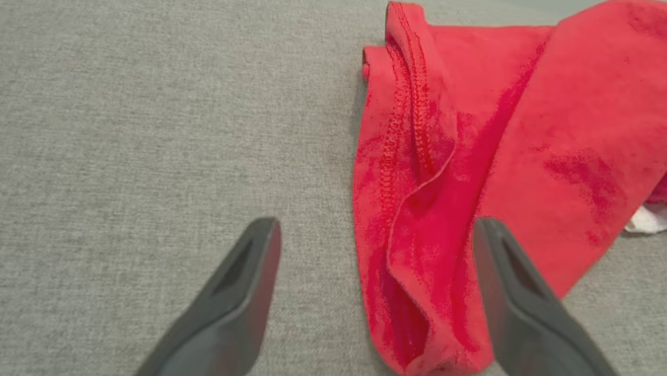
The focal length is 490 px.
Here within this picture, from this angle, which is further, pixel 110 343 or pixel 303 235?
pixel 303 235

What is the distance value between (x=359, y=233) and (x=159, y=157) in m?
0.08

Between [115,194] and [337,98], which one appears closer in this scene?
[115,194]

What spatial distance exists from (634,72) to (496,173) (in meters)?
0.09

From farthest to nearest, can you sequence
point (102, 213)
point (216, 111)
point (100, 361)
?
point (216, 111), point (102, 213), point (100, 361)

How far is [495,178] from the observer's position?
186 mm

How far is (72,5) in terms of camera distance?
26.0cm

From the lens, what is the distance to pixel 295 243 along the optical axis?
0.17 m

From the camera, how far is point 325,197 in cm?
19.2

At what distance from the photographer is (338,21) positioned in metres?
0.30

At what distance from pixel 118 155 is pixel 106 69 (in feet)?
0.19

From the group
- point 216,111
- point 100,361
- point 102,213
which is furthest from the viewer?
point 216,111

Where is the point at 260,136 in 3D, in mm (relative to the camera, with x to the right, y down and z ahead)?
(-31, -22, 210)

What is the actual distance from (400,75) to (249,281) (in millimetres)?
141

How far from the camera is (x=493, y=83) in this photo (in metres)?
0.22

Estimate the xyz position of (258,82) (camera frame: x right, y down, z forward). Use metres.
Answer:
(-0.036, -0.051, 0.237)

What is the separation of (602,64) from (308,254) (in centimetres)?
16.0

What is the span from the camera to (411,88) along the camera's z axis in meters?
0.20

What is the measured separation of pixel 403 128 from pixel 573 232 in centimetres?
8.0

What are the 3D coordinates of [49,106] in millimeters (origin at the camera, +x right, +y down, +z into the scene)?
(-115, -33, 201)

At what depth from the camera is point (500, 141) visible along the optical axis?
0.20 meters

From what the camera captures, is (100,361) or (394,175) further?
(394,175)

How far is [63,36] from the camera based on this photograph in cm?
23.8
